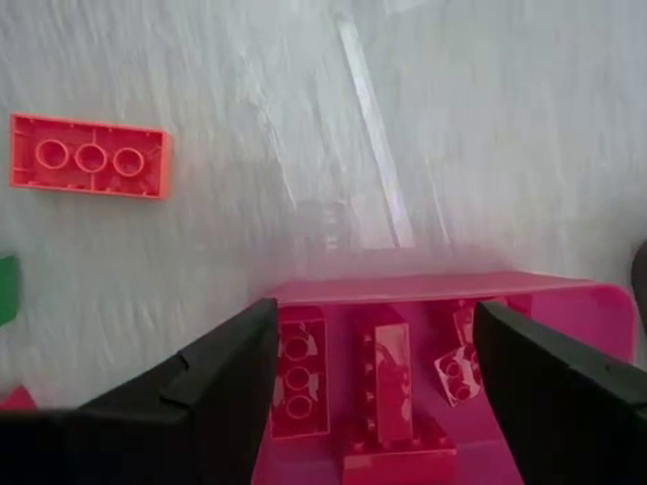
> Who is nearer to the camera, the pink tray located at (584, 309) or the red block located at (84, 156)?
The red block.
> How wide must the gripper open to fit around the red block located at (84, 156)?
Around 3.1 cm.
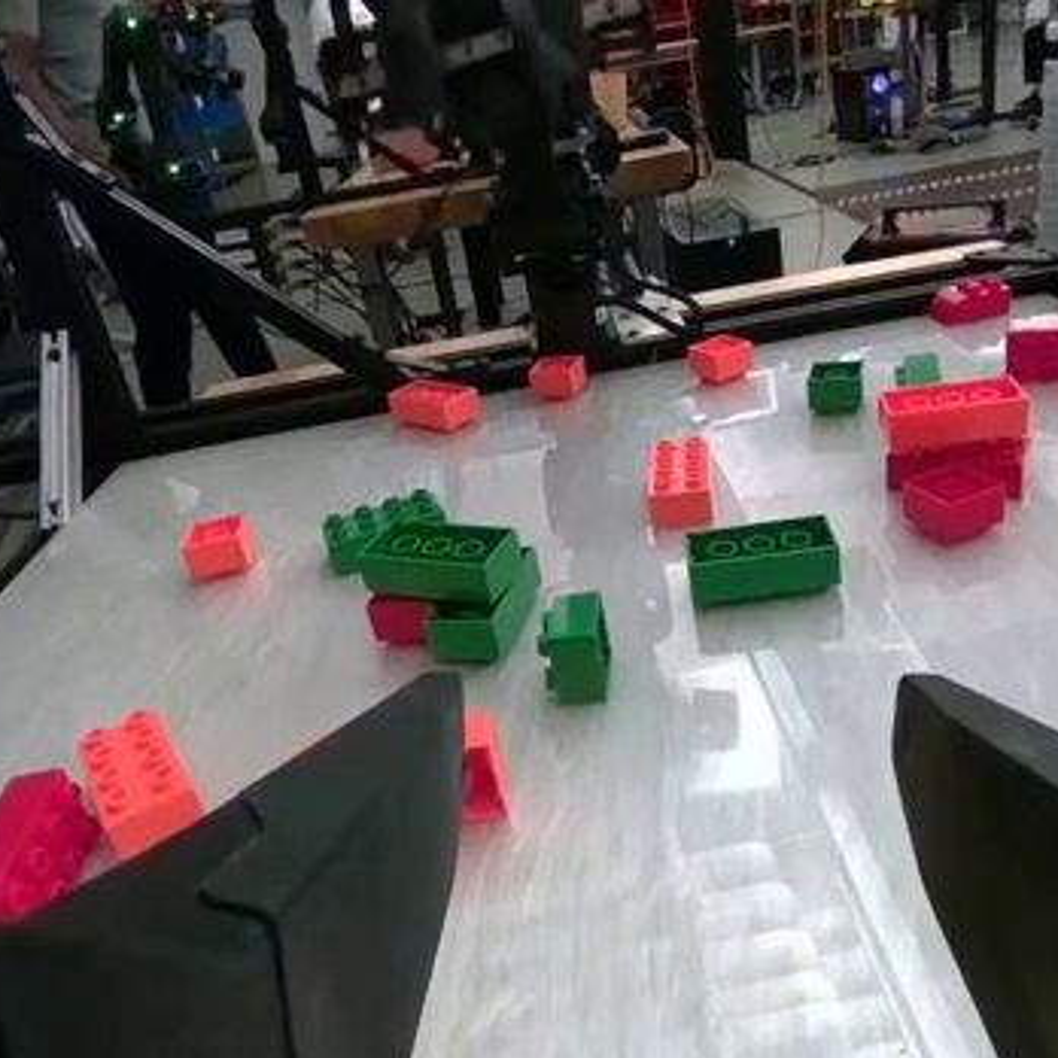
> Who is nearer to the camera, the small square green plastic brick located at (837, 375) or the orange brick located at (135, 764)?
The orange brick.
> How wide must the gripper open to fit around the green block located at (770, 560)?
Around 3.5 cm.
